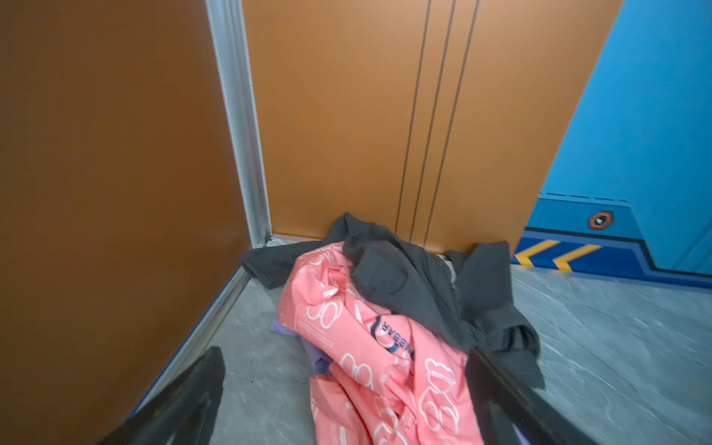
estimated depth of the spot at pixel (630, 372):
14.9 inches
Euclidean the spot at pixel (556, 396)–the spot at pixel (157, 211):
24.0 inches
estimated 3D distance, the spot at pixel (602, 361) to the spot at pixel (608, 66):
17.4 inches
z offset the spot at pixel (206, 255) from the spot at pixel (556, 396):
4.6 inches
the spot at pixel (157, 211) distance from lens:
13.8 inches
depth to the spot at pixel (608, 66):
15.9 inches
